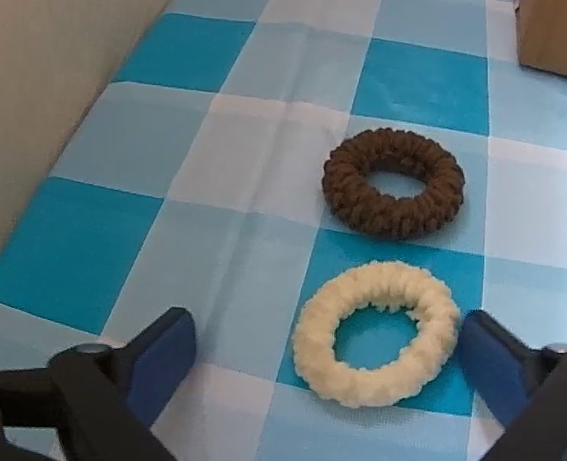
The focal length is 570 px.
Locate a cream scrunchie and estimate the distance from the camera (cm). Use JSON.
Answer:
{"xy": [375, 334], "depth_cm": 16.4}

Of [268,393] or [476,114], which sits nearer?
[268,393]

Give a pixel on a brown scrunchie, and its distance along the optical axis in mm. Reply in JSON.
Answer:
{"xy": [394, 185], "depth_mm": 195}

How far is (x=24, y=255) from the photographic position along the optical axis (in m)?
0.19

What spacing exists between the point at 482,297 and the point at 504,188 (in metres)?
0.05

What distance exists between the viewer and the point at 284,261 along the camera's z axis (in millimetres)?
182

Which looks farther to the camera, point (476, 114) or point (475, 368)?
point (476, 114)

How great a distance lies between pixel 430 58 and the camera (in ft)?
0.80

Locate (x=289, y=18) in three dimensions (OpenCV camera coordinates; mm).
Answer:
(2, -102, 265)

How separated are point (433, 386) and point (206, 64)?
0.17 metres

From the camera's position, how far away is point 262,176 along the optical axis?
0.20 metres

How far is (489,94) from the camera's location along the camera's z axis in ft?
0.74

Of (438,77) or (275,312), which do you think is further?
(438,77)

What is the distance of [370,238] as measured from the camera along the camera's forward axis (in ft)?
0.61

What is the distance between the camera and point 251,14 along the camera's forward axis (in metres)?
0.27

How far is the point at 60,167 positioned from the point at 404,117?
13.7cm

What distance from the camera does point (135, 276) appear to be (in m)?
0.18

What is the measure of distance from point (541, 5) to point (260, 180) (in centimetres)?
13.7

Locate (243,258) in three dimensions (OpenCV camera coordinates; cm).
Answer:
(-1.3, 0.9, 18.4)
